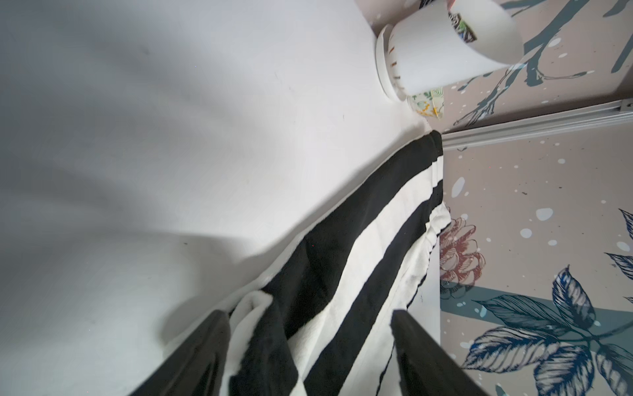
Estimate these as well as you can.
How would you describe where the striped fabric at (313,340) is, relative to the fingers, on all three gripper axes? Answer: Left: 0 mm; down: 101 mm; forward: 53 mm
